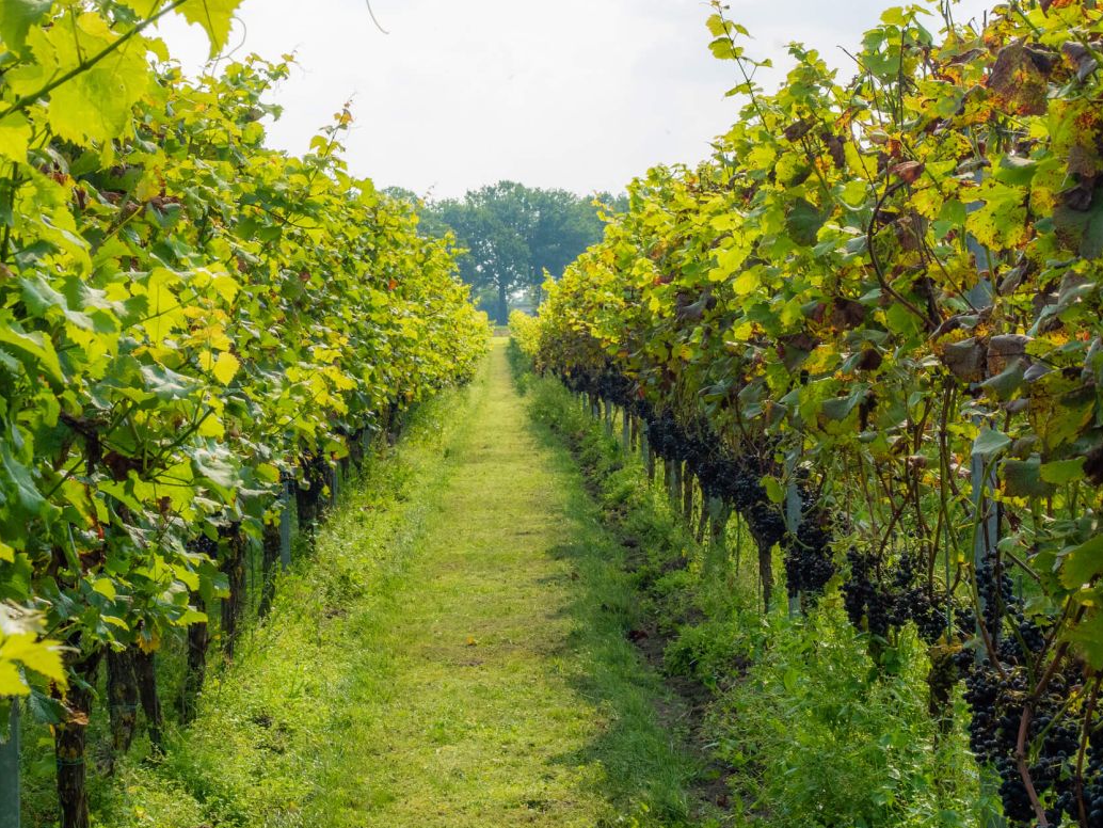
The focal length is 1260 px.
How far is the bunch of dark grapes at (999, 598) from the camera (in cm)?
388.7
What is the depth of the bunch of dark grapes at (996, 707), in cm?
360.4
